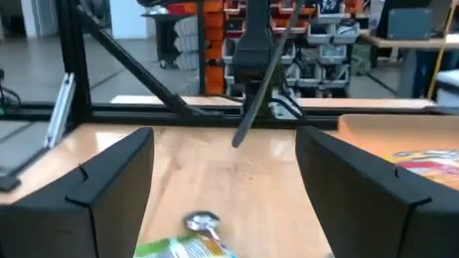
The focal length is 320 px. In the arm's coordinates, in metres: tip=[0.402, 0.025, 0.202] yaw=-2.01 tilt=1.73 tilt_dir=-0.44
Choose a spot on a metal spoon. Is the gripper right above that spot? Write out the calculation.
Metal spoon: pixel (202, 221)
Going straight down, the gripper lands: below the picture
Error right in the picture ≈ -0.008 m
Error up in the picture ≈ 0.215 m
Picture right, in the arm's axes = (cos(yaw), sin(yaw)) = (cos(-2.01), sin(-2.01)) = (-0.425, -0.905)
Picture up, in the arm's axes = (-sin(yaw), cos(yaw)) = (0.905, -0.425)
Move = error right × picture right + error up × picture up = -0.008 × (-0.425, -0.905) + 0.215 × (0.905, -0.425) = (0.198, -0.084) m
Target = tip + move = (0.402, 0.025) + (0.198, -0.084) = (0.600, -0.059) m
Length of the move = √(0.198² + (-0.084)²) = 0.215 m
Lined up (within 0.02 m)? 0.215 ≥ 0.02, so no
